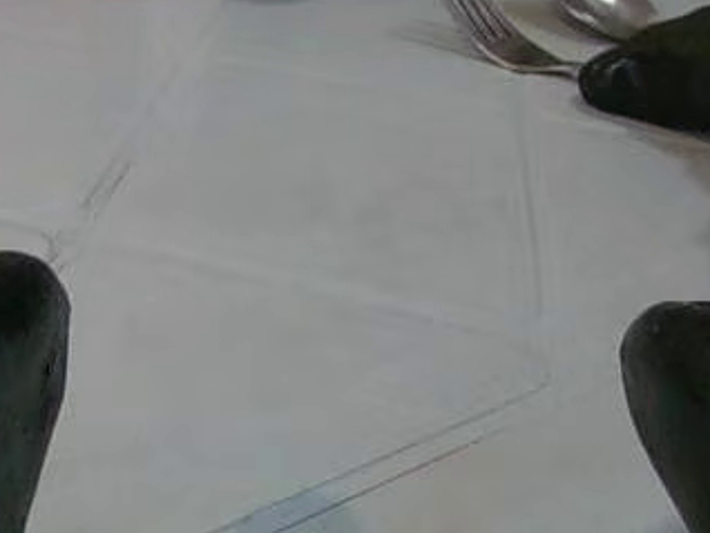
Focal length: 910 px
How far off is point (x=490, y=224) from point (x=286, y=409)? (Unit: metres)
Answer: Approximately 0.083 metres
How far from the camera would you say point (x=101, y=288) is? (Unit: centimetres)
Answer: Approximately 19.3 centimetres
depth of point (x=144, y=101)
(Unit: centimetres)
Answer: Approximately 27.1 centimetres
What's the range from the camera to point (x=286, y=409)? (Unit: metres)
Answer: Approximately 0.167 metres
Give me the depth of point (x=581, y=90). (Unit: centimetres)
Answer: Approximately 29.1 centimetres
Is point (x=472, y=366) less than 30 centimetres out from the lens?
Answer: Yes
